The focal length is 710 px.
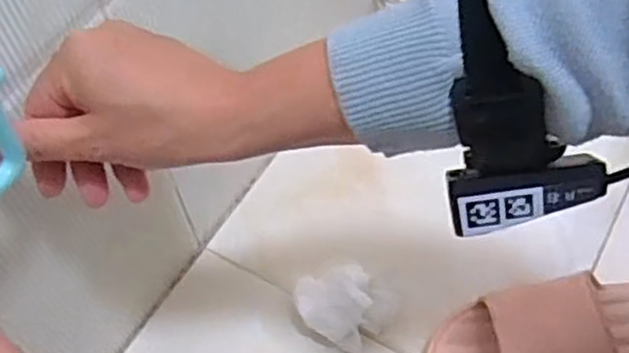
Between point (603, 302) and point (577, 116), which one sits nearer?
point (577, 116)

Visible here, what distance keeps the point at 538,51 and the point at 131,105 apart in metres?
0.177

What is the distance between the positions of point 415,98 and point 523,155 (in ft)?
0.202

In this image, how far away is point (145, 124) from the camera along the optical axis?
328 millimetres

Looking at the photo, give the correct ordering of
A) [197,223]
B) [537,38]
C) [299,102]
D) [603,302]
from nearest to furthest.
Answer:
1. [537,38]
2. [299,102]
3. [603,302]
4. [197,223]

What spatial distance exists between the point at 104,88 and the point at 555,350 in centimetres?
36.5

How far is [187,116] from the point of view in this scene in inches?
12.82

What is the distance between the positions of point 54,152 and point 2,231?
9.2cm

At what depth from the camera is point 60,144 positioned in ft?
1.113

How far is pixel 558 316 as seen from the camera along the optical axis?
0.517 meters

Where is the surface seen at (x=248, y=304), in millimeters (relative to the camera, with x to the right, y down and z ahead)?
(-55, 108, 602)

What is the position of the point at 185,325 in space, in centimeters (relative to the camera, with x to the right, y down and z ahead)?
(-10.8, 12.5, 59.8)

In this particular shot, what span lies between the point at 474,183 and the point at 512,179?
1.7 centimetres

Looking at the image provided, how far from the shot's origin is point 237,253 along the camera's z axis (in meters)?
0.644

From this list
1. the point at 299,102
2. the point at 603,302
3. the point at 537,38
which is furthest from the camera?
the point at 603,302

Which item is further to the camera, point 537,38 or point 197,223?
point 197,223

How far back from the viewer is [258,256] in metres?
0.647

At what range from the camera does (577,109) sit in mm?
279

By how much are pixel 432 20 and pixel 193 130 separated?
0.117m

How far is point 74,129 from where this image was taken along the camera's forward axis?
0.337 m

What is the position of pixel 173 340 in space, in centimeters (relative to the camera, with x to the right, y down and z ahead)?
(-11.6, 13.6, 59.2)

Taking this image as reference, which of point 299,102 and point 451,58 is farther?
point 299,102

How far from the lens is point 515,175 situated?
32.0cm
